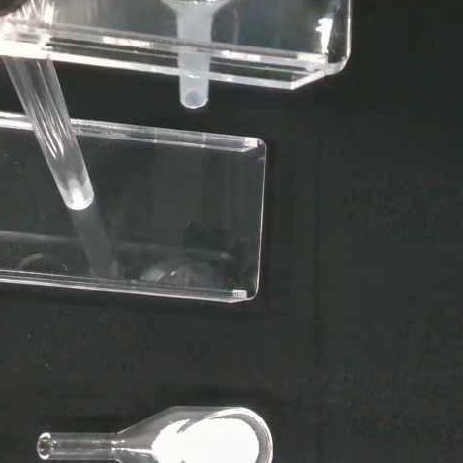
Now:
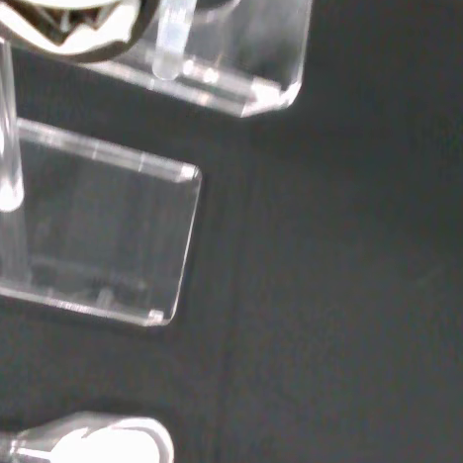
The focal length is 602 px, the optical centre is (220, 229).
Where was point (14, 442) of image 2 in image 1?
[114, 442]
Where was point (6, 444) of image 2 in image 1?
[107, 444]
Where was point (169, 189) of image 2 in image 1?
[236, 162]
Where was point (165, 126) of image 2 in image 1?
[223, 97]
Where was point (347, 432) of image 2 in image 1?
[459, 399]
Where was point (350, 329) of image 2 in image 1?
[451, 288]
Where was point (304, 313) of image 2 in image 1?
[396, 276]
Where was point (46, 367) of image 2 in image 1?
[136, 363]
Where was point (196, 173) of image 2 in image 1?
[260, 143]
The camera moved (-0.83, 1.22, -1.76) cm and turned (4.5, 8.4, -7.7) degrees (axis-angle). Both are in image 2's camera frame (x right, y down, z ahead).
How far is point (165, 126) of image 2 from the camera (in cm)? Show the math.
In image 1: (223, 97)
Lens distortion: small
Without the rotation = (223, 97) rotated by (-4.5, -8.4, 7.7) degrees = (149, 141)
Parallax in x = 149 - 165 = -16 px
Pixels from centre = 149 - 220 = -71 px
Depth = (focal length × move right - pixels from centre × move ahead) / parallax = (602 × (-0.83) - (-71) × (-1.76)) / (-16) = (-499.66 - 124.96) / (-16) = -624.62 / (-16) = 39.0 cm
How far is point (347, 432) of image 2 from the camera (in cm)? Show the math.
In image 1: (459, 399)
Lens distortion: small
Without the rotation = (459, 399) rotated by (-4.5, -8.4, 7.7) degrees = (340, 467)
Parallax in y = 467 - 432 = 35 px
Pixels from centre = 467 - 229 = 238 px
Depth = (focal length × move down - pixels from centre × move ahead) / parallax = (602 × 1.22 - 238 × (-1.76)) / 35 = (734.44 - (-418.88)) / 35 = 1153.32 / 35 = 33.0 cm
